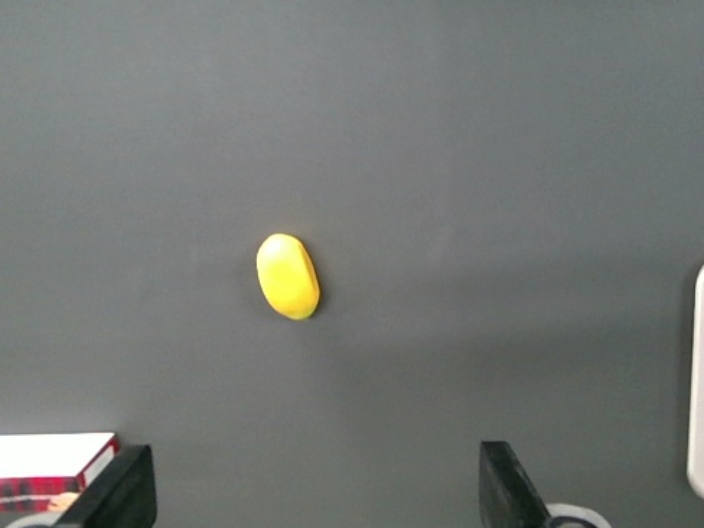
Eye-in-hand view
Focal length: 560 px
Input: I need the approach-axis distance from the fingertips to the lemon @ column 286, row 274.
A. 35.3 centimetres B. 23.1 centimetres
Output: A
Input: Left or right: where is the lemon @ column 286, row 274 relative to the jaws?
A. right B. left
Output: B
